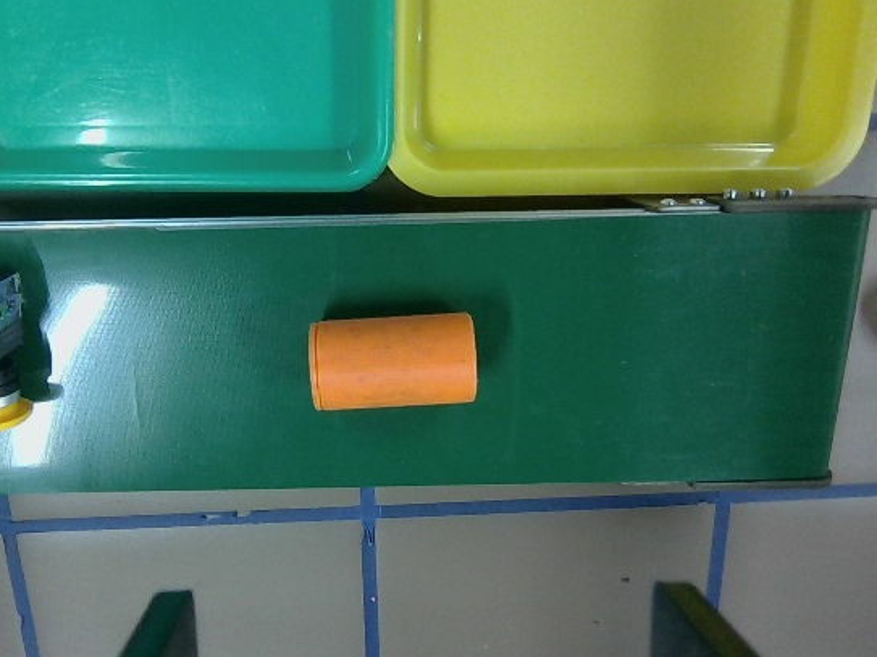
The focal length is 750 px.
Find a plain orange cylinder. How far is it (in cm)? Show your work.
Pixel: (409, 359)
Endpoints: (311, 366), (475, 357)
Size in pixels = √((475 − 311)² + (366 − 357)²) = 164 px
Real size ≈ 8.1 cm
Distance = focal length × real size / size in pixels = 750 × 8.1 / 164 = 37.0 cm
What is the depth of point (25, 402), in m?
0.41
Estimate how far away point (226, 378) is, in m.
0.41
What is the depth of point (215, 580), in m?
0.52
